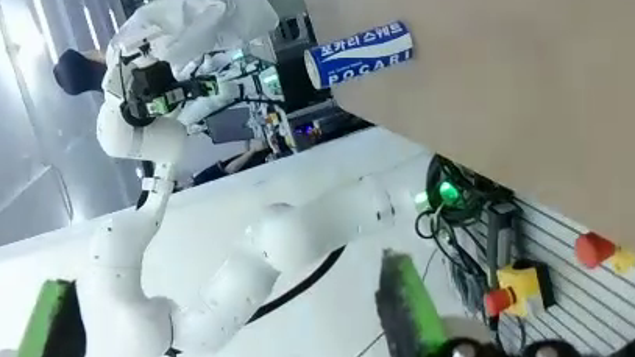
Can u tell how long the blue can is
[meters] 0.138 metres
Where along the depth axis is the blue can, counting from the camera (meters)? 0.670 metres
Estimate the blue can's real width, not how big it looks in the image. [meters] 0.050 metres
